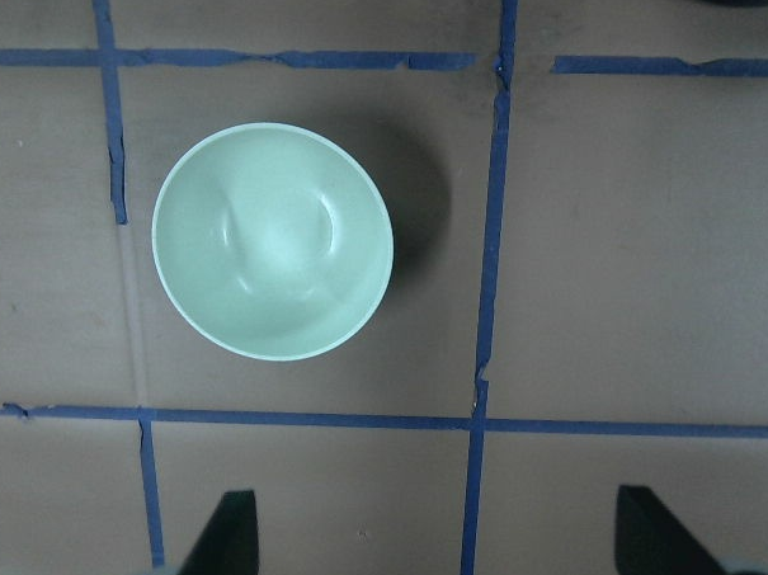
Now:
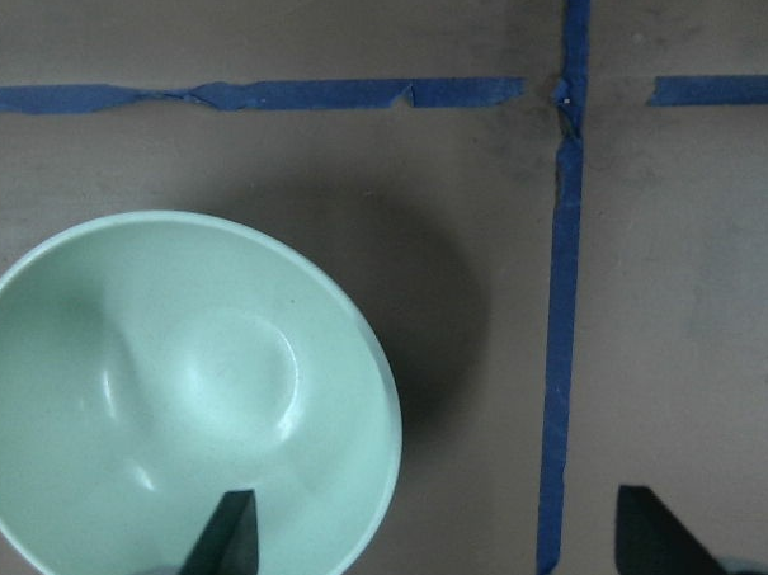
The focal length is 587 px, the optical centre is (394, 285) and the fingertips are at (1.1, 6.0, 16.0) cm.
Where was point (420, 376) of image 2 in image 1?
[408, 236]
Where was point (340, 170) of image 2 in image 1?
[365, 106]
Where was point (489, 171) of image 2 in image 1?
[453, 110]
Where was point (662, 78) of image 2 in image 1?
[559, 56]
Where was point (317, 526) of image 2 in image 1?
[340, 317]
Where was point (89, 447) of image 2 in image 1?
[214, 264]
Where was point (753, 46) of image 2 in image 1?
[614, 38]
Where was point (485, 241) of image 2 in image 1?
[450, 153]
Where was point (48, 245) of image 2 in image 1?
[205, 142]
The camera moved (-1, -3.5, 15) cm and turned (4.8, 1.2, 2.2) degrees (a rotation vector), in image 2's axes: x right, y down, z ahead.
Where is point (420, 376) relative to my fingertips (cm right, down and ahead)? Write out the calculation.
In image 1: (408, 236)
Lens distortion: small
With the camera's turn undone = (408, 236) rotated by (-4.8, -1.2, -2.2) degrees = (395, 285)
Parallax in y = 285 - 376 = -91 px
Pixels from centre = 285 - 285 = 0 px
Depth = (focal length * move down - pixels from centre * move ahead) / parallax = (587 * (-3.5) - 0 * 15) / (-91) = (-2054.5 - 0) / (-91) = -2054.5 / (-91) = 22.6 cm
Right of the camera = (x - centre x) * depth / focal length = (420 - 394) * 22.6 / 587 = 1.0 cm
Down from the camera = (y - centre y) * depth / focal length = (376 - 285) * 22.6 / 587 = 3.5 cm
Offset = (right, down, depth) - fingertips = (1.0, 3.5, 22.6) - (1.1, 6.0, 16.0) = (-0.1, -2.5, 6.6) cm
Is that point where the fingertips would close? no
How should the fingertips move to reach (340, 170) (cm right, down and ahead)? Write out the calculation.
In image 1: (365, 106)
Lens distortion: small, but the point shifts too little to triangulate reliably
Estimated depth ~ 21.4 cm
Right of the camera = (x - centre x) * depth / focal length = (340 - 394) * 21.4 / 587 = -2.0 cm
Down from the camera = (y - centre y) * depth / focal length = (170 - 285) * 21.4 / 587 = -4.2 cm
Offset = (right, down, depth) - fingertips = (-2.0, -4.2, 21.4) - (1.1, 6.0, 16.0) = (-3.1, -10.2, 5.4) cm
Is that point where the fingertips would close? no
